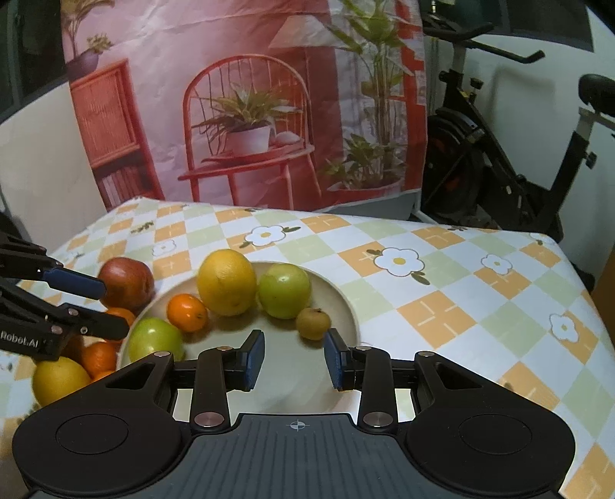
is the spot at <188, 378> more distant from the lens than the spot at <155, 304>
(Y/N) N
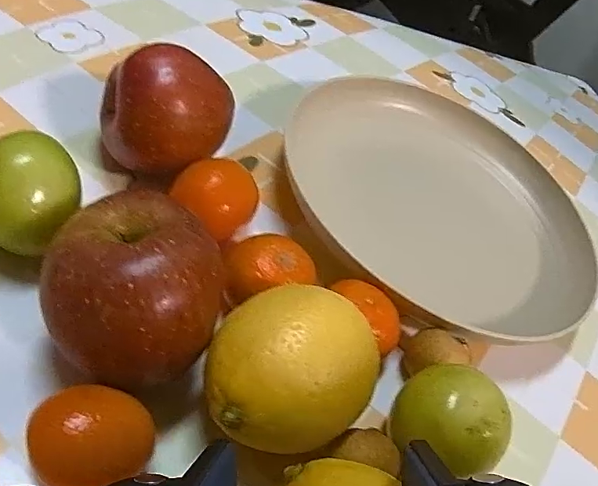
is the spot at <344, 184> more distant from the lens than the spot at <199, 92>
(Y/N) Y
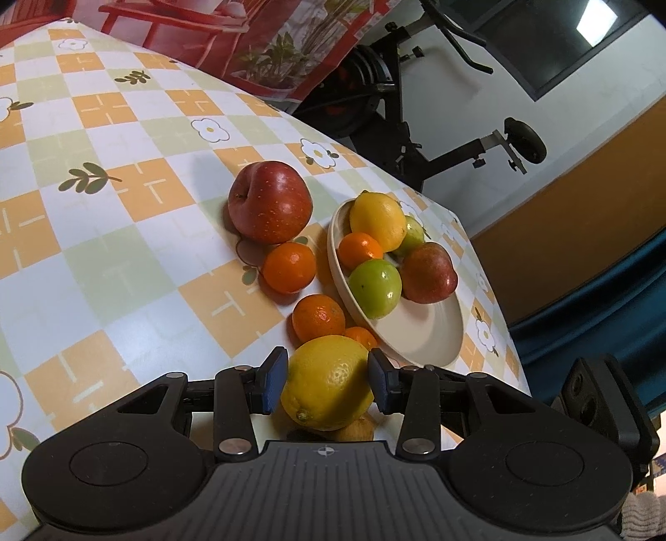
is the spot at <125, 331> more distant from the lens than the spot at <581, 277>
(Y/N) N
